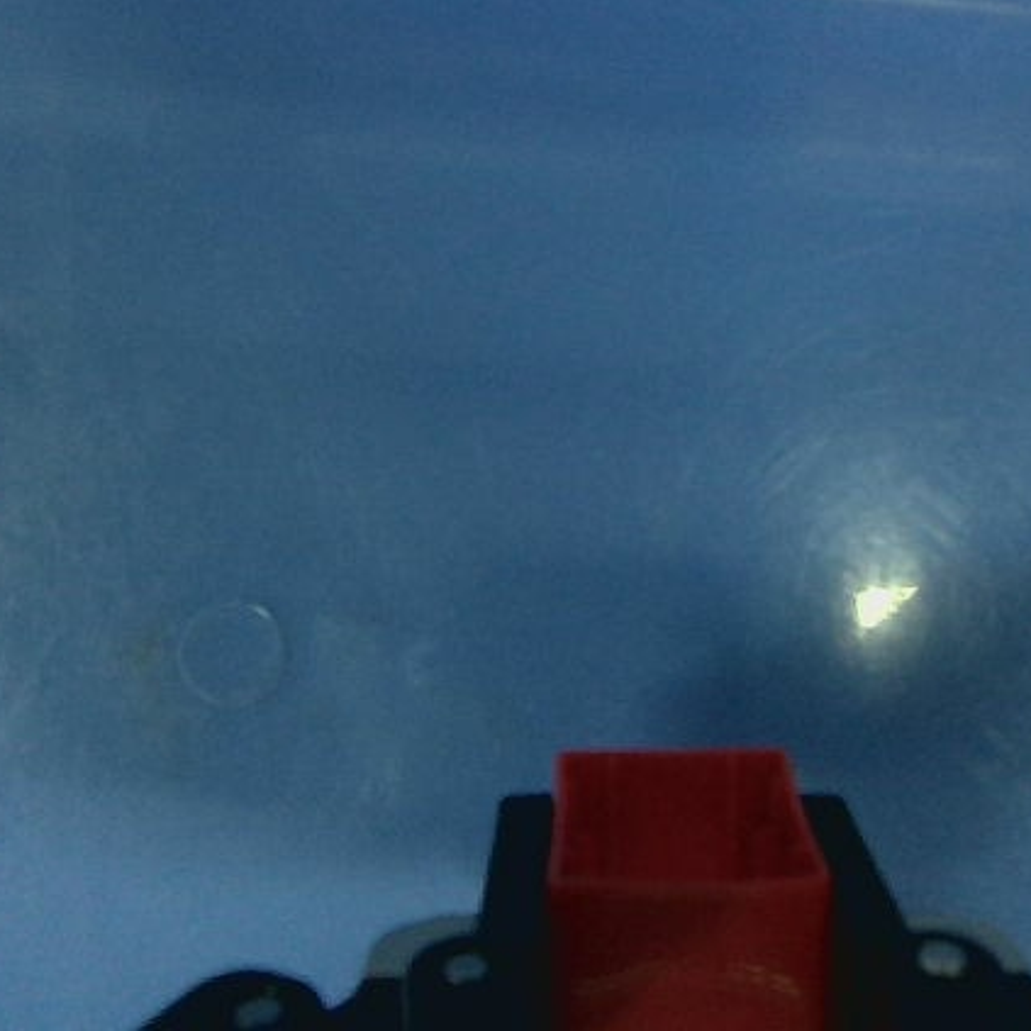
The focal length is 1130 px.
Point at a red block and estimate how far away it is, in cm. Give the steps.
Location: (690, 895)
Edge pixels: (549, 890), (829, 890)
Size in the image = 829 - 549 = 280 px
Actual size: about 3.2 cm
Distance = focal length * actual size / size in the image = 1130 * 3.2 / 280 = 12.9 cm
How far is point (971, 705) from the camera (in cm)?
18.4
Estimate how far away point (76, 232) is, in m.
0.169
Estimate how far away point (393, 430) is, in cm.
17.4
